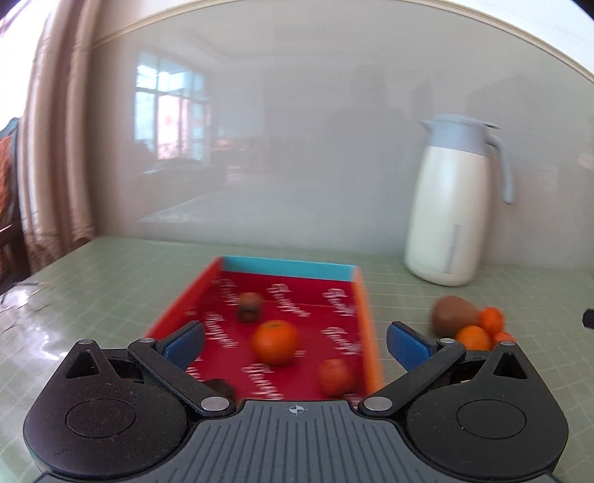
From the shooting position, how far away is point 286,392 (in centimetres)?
20.9

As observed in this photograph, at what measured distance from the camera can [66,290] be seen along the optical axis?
31.8 cm

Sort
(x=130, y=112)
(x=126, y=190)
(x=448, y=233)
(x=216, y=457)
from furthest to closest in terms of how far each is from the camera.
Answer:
(x=126, y=190), (x=130, y=112), (x=448, y=233), (x=216, y=457)

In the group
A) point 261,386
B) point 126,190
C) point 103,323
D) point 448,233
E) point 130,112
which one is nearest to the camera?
point 261,386

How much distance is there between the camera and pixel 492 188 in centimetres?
44.0

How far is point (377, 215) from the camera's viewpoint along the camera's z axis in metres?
0.502

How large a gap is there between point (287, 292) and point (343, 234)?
0.230 meters

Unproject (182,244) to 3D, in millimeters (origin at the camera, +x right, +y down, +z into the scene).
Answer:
(-224, -24, 513)

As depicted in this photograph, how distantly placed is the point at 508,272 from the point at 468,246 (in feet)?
0.619

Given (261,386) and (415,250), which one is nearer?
(261,386)

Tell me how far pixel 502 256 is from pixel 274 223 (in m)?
0.494

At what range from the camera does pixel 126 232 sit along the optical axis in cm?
59.7

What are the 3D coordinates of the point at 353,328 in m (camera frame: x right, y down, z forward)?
(0.060, 0.078, 0.288)

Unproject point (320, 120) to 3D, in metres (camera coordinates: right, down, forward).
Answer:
(0.042, -0.244, 0.456)

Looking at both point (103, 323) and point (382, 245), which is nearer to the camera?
point (103, 323)

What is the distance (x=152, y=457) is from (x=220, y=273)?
29.7cm

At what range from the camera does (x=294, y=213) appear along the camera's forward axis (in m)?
0.525

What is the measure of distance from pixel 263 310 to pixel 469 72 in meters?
0.558

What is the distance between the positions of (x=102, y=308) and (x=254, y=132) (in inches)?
15.53

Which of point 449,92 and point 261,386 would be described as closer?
point 261,386

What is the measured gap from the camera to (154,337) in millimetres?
187

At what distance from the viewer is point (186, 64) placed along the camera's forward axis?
1.444 ft

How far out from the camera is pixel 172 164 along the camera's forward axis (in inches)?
20.55
